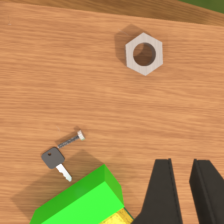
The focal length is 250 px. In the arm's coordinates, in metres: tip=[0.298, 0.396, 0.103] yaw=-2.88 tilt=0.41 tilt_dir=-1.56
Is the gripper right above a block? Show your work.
Block: pixel (83, 201)
Where the gripper would land: (129, 98)
Error right in the image ≈ -0.051 m
Error up in the image ≈ -0.102 m
Image right, in the arm's axes = (cos(yaw), sin(yaw)) = (cos(-2.88), sin(-2.88)) = (-0.966, -0.259)
Image up, in the arm's axes = (-sin(yaw), cos(yaw)) = (0.259, -0.966)
Move = error right × image right + error up × image up = -0.051 × (-0.966, -0.259) + (-0.102) × (0.259, -0.966) = (0.023, 0.112) m
Goal = tip + move = (0.298, 0.396) + (0.023, 0.112) = (0.321, 0.508) m
Length of the move = √(0.023² + 0.112²) = 0.114 m
Lined up (within 0.02 m)? 0.114 ≥ 0.02, so no
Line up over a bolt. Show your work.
Bolt: pixel (73, 139)
Where the gripper would land: (129, 98)
Error right in the image ≈ -0.064 m
Error up in the image ≈ -0.046 m
Image right, in the arm's axes = (cos(yaw), sin(yaw)) = (cos(-2.88), sin(-2.88)) = (-0.966, -0.259)
Image up, in the arm's axes = (-sin(yaw), cos(yaw)) = (0.259, -0.966)
Move = error right × image right + error up × image up = -0.064 × (-0.966, -0.259) + (-0.046) × (0.259, -0.966) = (0.050, 0.061) m
Goal = tip + move = (0.298, 0.396) + (0.050, 0.061) = (0.348, 0.457) m
Length of the move = √(0.050² + 0.061²) = 0.079 m
Lined up already (within 0.02 m)? 0.079 ≥ 0.02, so no
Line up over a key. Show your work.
Key: pixel (55, 161)
Where the gripper would land: (129, 98)
Error right in the image ≈ -0.086 m
Error up in the image ≈ -0.074 m
Image right, in the arm's axes = (cos(yaw), sin(yaw)) = (cos(-2.88), sin(-2.88)) = (-0.966, -0.259)
Image up, in the arm's axes = (-sin(yaw), cos(yaw)) = (0.259, -0.966)
Move = error right × image right + error up × image up = -0.086 × (-0.966, -0.259) + (-0.074) × (0.259, -0.966) = (0.064, 0.094) m
Goal = tip + move = (0.298, 0.396) + (0.064, 0.094) = (0.362, 0.490) m
Length of the move = √(0.064² + 0.094²) = 0.114 m
Lined up already (within 0.02 m)? 0.114 ≥ 0.02, so no
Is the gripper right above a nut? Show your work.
Nut: pixel (155, 51)
Where the gripper would land: (129, 98)
Error right in the image ≈ 0.025 m
Error up in the image ≈ 0.053 m
Image right, in the arm's axes = (cos(yaw), sin(yaw)) = (cos(-2.88), sin(-2.88)) = (-0.966, -0.259)
Image up, in the arm's axes = (-sin(yaw), cos(yaw)) = (0.259, -0.966)
Move = error right × image right + error up × image up = 0.025 × (-0.966, -0.259) + 0.053 × (0.259, -0.966) = (-0.010, -0.058) m
Goal = tip + move = (0.298, 0.396) + (-0.010, -0.058) = (0.288, 0.338) m
Length of the move = √((-0.010)² + (-0.058)²) = 0.059 m
Lined up (within 0.02 m)? 0.059 ≥ 0.02, so no
